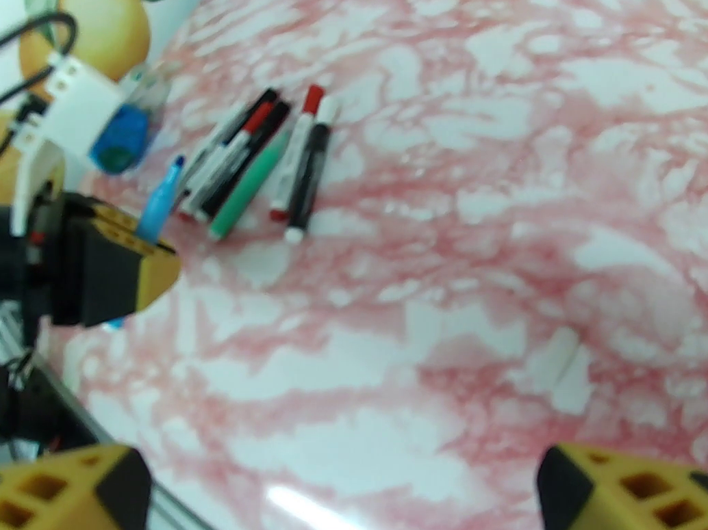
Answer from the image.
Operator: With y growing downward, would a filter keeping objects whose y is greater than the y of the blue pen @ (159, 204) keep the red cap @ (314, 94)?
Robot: No
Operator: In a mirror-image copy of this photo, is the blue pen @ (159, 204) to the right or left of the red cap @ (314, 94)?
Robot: Right
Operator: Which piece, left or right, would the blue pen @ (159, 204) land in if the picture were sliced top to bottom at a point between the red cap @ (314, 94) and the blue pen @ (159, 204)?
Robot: Left
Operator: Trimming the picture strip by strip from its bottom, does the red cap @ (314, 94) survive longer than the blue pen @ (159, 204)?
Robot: Yes
